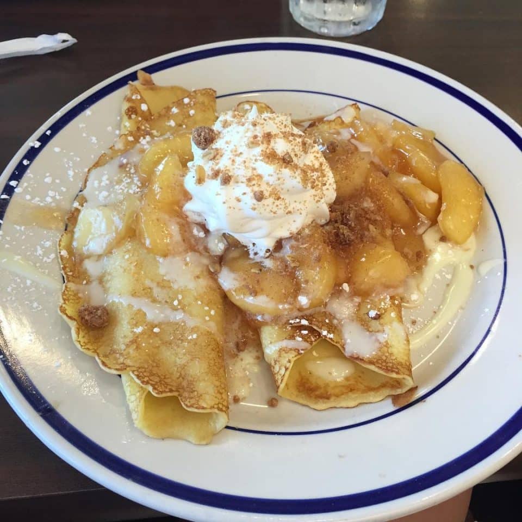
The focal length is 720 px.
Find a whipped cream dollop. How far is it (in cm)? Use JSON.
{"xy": [259, 180], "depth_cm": 34.3}
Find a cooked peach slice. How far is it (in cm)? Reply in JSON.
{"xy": [458, 202], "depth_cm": 37.5}
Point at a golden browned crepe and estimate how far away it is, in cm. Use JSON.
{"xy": [149, 281], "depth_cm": 34.5}
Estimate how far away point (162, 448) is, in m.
0.31
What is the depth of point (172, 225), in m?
0.35
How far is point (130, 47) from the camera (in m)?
0.49
